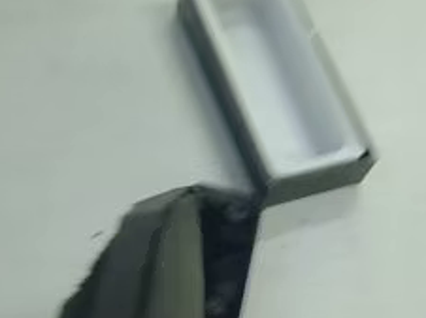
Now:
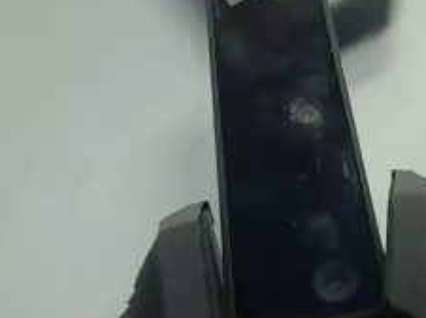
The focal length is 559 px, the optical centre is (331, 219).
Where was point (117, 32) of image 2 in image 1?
[140, 120]
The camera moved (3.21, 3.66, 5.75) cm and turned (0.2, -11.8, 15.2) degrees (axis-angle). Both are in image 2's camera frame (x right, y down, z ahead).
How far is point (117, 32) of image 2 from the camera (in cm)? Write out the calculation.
Same point in image 1: (140, 120)
Lens distortion: small
With the camera's turn undone = (140, 120) rotated by (-0.2, 11.8, -15.2) degrees = (243, 163)
Parallax in y = 163 - 32 = 131 px
Pixels from centre = 163 - 219 = -56 px
Depth = (focal length * move down - pixels from centre * move ahead) / parallax = (559 * 3.66 - (-56) * 5.75) / 131 = (2045.94 - (-322)) / 131 = 2367.94 / 131 = 18.1 cm
